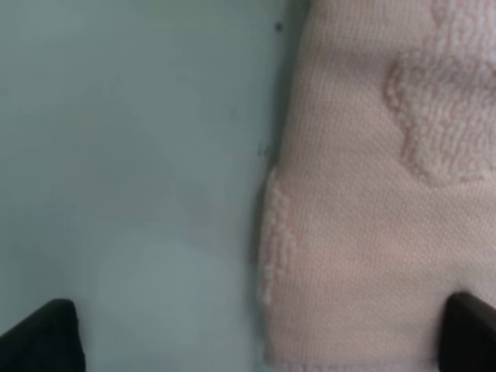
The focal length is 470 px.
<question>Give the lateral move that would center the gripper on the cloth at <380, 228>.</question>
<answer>2.7 cm to the right or so.</answer>
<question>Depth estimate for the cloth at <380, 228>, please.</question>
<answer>10.9 cm or so.</answer>
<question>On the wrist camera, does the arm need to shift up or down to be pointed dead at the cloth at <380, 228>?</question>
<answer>Looks like up.</answer>
